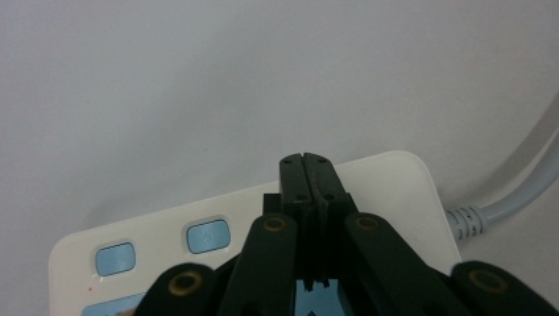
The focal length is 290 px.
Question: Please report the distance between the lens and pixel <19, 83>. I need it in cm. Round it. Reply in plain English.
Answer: Looks like 19 cm.

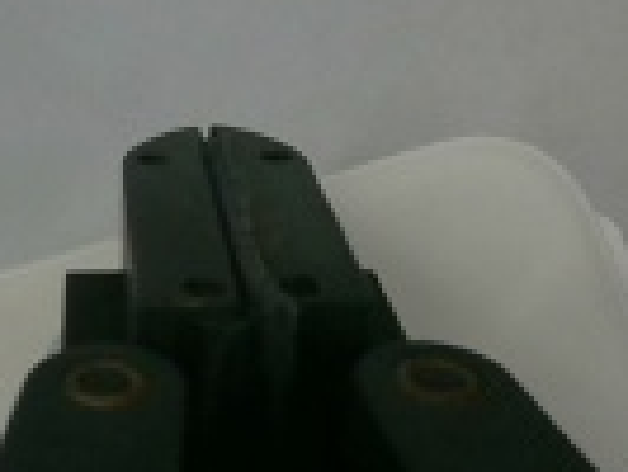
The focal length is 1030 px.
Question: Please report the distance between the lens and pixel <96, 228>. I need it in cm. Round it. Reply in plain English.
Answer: Looks like 14 cm.

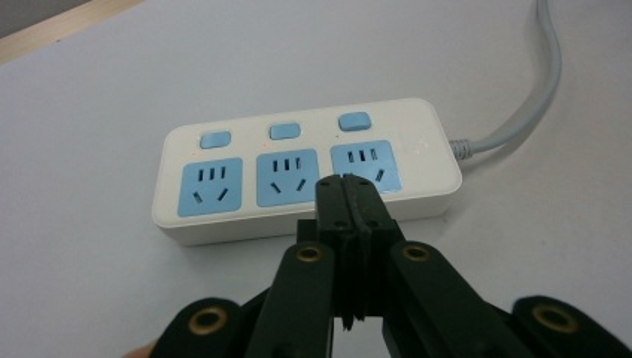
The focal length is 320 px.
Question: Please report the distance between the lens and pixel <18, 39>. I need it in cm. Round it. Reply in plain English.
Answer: Looks like 36 cm.

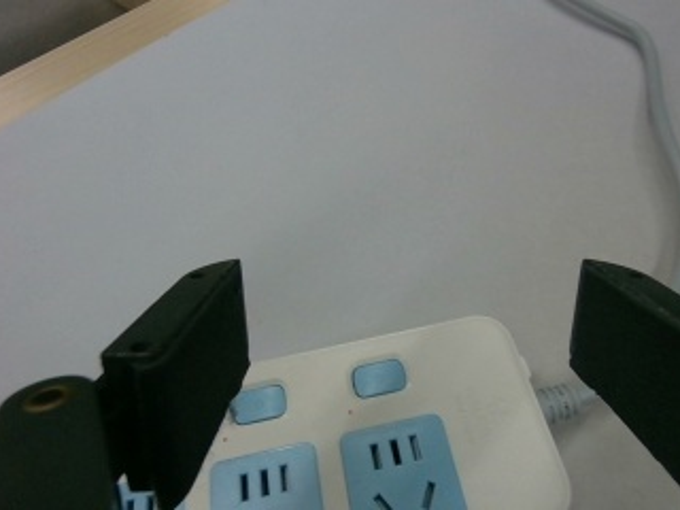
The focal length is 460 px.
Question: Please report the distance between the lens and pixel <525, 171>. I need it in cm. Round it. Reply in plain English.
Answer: Looks like 24 cm.

